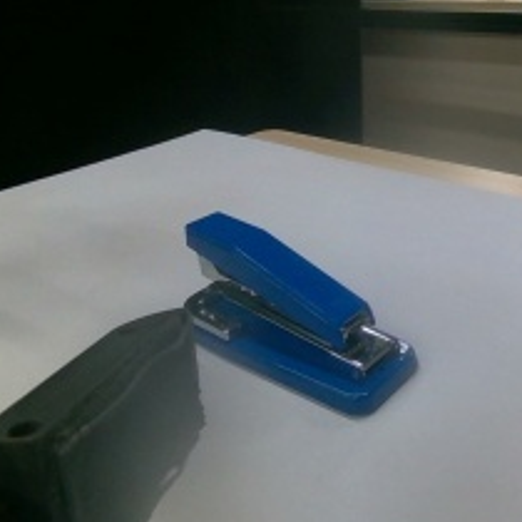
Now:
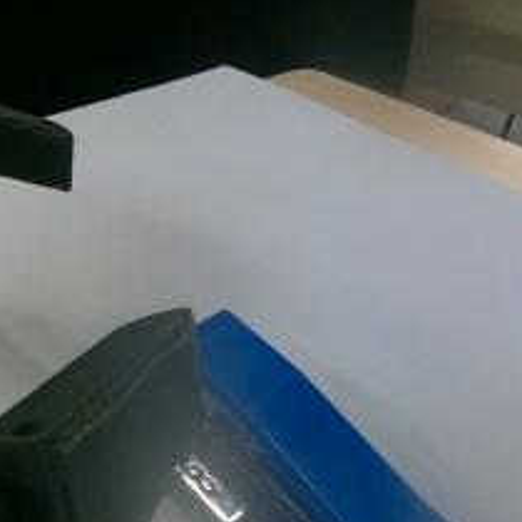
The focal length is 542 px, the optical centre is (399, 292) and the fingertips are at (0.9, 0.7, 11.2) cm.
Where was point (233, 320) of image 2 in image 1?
[223, 217]
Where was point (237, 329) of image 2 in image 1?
[226, 221]
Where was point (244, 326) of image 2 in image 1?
[231, 219]
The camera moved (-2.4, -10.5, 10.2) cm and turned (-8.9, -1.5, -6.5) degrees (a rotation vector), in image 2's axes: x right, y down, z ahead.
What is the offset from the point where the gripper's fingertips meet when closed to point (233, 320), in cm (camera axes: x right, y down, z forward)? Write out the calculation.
Match in image 1: (223, 217)
Lens distortion: small
Corrected for the turn = (223, 217) rotated by (8.9, 1.5, 6.5) degrees = (247, 110)
Disparity in y = 110 − 320 = -210 px
Pixels from centre = 110 − 292 = -182 px
Depth = (focal length × move down − pixels from centre × move ahead) ÷ disparity = (542 × (-10.5) − (-182) × 10.2) ÷ (-210) = (-5691 − (-1856.4)) ÷ (-210) = -3834.6 ÷ (-210) = 18.3 cm
Right of the camera = (x − centre x) × depth ÷ focal length = (233 − 399) × 18.3 ÷ 542 = -5.6 cm
Down from the camera = (y − centre y) × depth ÷ focal length = (320 − 292) × 18.3 ÷ 542 = 0.9 cm
Offset = (right, down, depth) − fingertips = (-5.6, 0.9, 18.3) − (0.9, 0.7, 11.2) = (-6.5, 0.2, 7.1) cm
Is that point where the fingertips would close? no
